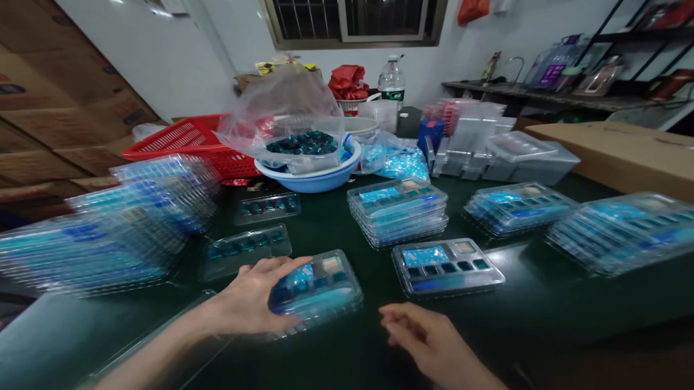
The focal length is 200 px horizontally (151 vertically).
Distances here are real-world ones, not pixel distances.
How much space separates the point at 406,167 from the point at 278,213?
0.394 metres

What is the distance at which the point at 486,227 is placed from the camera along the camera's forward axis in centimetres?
37.3

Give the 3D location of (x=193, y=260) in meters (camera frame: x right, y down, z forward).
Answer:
(-0.306, 0.176, 0.429)

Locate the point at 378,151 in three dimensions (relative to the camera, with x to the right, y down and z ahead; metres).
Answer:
(0.098, -0.178, 0.593)

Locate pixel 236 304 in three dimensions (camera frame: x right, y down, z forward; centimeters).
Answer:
(-11.9, 15.8, 22.6)

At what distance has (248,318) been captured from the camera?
22.1cm

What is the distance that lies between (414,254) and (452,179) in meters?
0.390

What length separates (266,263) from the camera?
0.299 meters

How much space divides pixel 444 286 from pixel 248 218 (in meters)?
0.484

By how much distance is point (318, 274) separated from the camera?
318mm

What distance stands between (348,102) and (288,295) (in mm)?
1287

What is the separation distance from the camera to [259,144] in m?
0.420

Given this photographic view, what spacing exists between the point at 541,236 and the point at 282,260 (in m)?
0.471

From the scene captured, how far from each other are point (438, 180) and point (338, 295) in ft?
1.710

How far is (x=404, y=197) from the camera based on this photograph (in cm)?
34.0

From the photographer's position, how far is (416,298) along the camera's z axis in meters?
0.287

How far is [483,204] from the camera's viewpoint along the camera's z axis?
37.9cm

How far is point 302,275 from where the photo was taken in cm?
31.6
